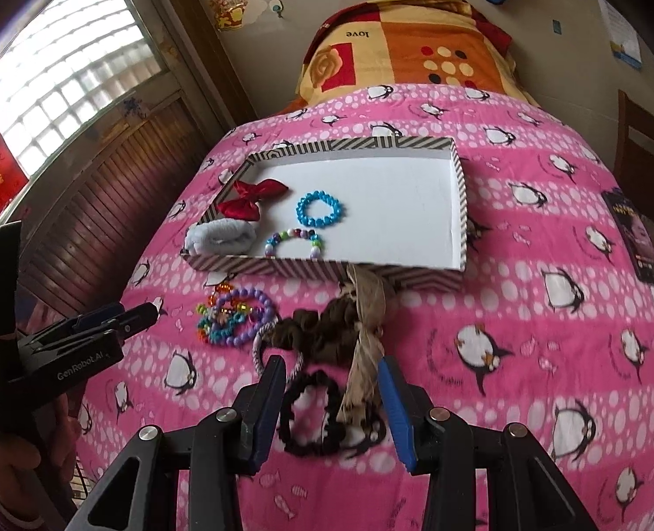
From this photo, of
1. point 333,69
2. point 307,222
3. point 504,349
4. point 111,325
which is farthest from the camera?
point 333,69

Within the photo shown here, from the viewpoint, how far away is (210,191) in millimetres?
460

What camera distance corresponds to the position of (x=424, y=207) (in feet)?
0.956

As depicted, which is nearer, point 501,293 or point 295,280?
point 501,293

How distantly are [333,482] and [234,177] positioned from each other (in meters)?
0.421

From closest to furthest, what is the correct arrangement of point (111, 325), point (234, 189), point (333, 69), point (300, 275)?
point (111, 325) → point (300, 275) → point (234, 189) → point (333, 69)

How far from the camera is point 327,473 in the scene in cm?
15.6

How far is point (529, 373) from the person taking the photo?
0.516 ft

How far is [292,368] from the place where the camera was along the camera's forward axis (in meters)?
0.218

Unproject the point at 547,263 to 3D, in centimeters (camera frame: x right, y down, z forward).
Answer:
(22.5, -0.9, 20.8)

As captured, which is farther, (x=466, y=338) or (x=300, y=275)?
(x=300, y=275)

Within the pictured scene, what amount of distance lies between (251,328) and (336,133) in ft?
1.182

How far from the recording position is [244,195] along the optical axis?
14.03 inches

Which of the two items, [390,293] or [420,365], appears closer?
[420,365]

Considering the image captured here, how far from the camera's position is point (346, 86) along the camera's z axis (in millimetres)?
495

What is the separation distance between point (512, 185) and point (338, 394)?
32.7 cm

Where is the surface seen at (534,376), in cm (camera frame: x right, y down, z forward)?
(16.6, 8.3, 15.4)

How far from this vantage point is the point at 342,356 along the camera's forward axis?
196mm

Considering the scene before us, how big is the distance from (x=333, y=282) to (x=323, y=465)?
0.548ft

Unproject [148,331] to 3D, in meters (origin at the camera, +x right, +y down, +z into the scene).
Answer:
(-0.239, 0.081, 0.294)

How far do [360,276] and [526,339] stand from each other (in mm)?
154

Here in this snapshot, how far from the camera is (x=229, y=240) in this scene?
303 mm

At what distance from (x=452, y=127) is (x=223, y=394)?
0.488 metres
